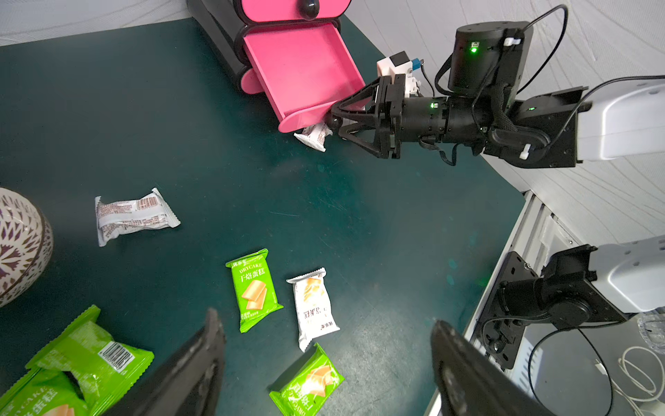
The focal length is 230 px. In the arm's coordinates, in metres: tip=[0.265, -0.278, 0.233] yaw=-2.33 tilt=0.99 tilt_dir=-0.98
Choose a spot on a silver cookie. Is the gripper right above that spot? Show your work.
Silver cookie: at (135, 215)
Spot straight below the gripper: (270, 332)
Gap right in the picture ≈ -0.168 m
Gap up in the picture ≈ 0.111 m
Picture right, in the arm's axes = (cos(yaw), sin(yaw)) = (cos(-2.33), sin(-2.33)) = (-0.688, -0.725)
Picture up, in the arm's axes = (-sin(yaw), cos(yaw)) = (0.725, -0.688)
Move = gap right · picture right + gap up · picture up = -0.168 · (-0.688, -0.725) + 0.111 · (0.725, -0.688) = (0.196, 0.045) m
Goal = tip + move = (0.265, -0.278) + (0.196, 0.045) = (0.461, -0.233) m
Length of the move = √(0.196² + 0.045²) = 0.201 m
Lined up (within 0.02 m)? 0.201 ≥ 0.02, so no
